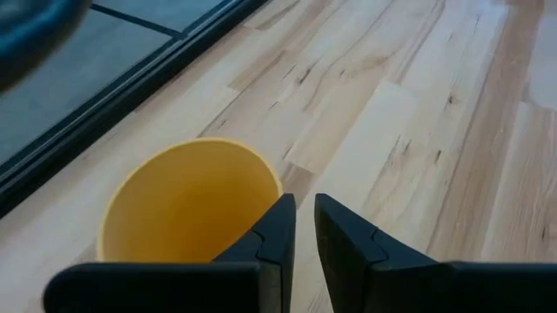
- finger-to-yellow plastic cup gap: 69 mm.
